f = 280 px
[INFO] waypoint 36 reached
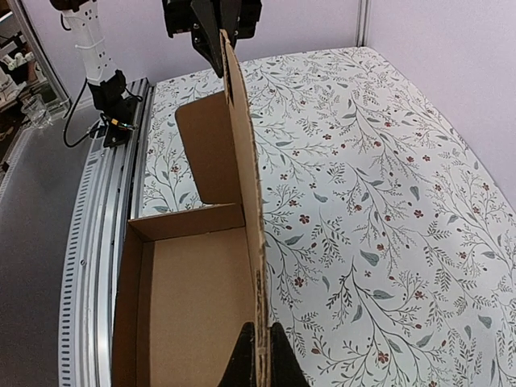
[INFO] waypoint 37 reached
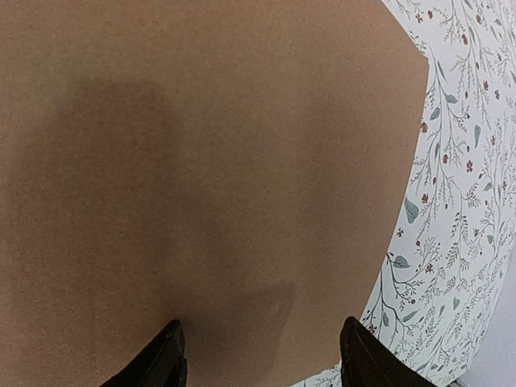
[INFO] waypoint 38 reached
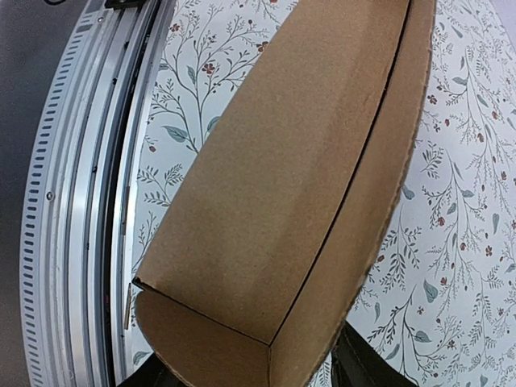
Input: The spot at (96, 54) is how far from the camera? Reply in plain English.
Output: In camera coordinates, the spot at (96, 54) has a depth of 31.0 cm.
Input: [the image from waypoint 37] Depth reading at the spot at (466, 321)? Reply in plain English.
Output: The spot at (466, 321) appears at a camera distance of 36.2 cm.
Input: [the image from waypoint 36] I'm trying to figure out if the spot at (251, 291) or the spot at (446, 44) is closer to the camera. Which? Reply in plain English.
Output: From the camera's viewpoint, the closer of the spot at (251, 291) and the spot at (446, 44) is the spot at (251, 291).
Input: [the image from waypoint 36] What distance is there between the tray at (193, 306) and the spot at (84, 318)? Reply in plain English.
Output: A straight line from the tray at (193, 306) to the spot at (84, 318) would be 20.4 cm long.
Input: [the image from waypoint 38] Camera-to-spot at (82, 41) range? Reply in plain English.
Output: The spot at (82, 41) has a depth from the camera of 31.4 cm.
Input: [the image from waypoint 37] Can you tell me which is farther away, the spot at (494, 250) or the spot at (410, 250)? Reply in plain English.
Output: As for the spot at (494, 250) and the spot at (410, 250), the farther away is the spot at (494, 250).
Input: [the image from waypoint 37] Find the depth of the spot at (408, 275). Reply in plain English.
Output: The distance between the lens and the spot at (408, 275) is 28.2 cm.
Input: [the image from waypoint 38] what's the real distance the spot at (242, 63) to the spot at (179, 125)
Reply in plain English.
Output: The direct distance between the spot at (242, 63) and the spot at (179, 125) works out to 11.0 cm.
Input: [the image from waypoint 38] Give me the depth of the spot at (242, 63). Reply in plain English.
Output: In camera coordinates, the spot at (242, 63) has a depth of 31.7 cm.
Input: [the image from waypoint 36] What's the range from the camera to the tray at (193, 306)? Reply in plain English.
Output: The tray at (193, 306) has a depth from the camera of 35.2 cm.
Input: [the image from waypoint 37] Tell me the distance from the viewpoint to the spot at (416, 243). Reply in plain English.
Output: The range from the camera to the spot at (416, 243) is 27.6 cm.
